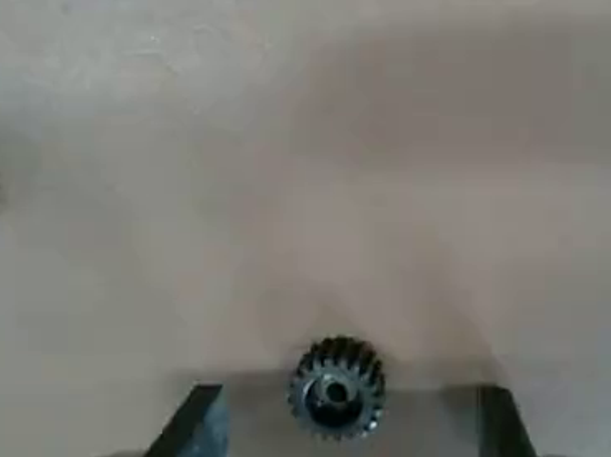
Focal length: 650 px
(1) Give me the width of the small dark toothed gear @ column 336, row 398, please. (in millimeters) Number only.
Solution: 21
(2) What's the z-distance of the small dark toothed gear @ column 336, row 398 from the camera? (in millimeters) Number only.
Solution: 149
